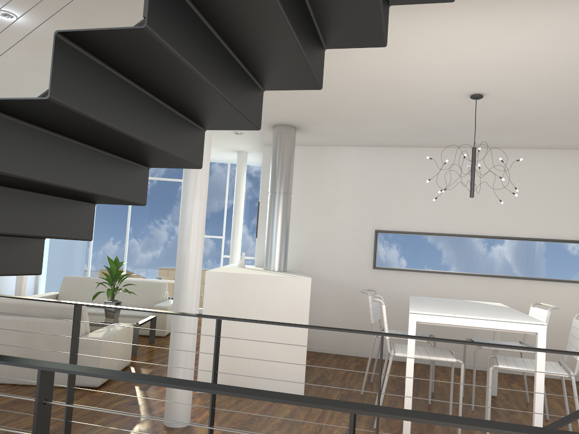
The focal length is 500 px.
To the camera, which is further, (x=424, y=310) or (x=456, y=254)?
(x=456, y=254)

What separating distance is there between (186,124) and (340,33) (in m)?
0.68

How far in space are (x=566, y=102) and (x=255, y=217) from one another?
17.0ft

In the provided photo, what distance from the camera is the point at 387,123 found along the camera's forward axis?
14.3ft

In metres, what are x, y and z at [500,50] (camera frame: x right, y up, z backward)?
(1.17, 0.99, -2.77)

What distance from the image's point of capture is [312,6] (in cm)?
168

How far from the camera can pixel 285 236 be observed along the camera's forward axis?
4617 mm

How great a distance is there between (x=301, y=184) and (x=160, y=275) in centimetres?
348

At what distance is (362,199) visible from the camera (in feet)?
17.3

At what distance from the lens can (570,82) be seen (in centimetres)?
316

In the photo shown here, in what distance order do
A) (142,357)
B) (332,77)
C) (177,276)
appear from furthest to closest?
1. (142,357)
2. (332,77)
3. (177,276)

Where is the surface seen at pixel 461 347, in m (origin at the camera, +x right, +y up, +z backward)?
(1.70, -1.16, -4.96)

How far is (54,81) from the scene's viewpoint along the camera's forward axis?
1227 mm

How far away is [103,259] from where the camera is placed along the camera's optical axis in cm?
786

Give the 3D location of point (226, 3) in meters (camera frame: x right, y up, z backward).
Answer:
(-0.17, 0.62, -1.36)

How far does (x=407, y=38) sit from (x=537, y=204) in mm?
2920

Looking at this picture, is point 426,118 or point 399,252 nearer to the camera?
point 426,118

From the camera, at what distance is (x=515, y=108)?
147 inches

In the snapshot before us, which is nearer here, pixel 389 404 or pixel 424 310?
pixel 424 310

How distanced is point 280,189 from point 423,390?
2.10 meters

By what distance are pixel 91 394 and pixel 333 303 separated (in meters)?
2.69

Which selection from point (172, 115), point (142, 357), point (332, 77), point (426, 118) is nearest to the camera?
point (172, 115)

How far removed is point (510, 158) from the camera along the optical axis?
497 cm
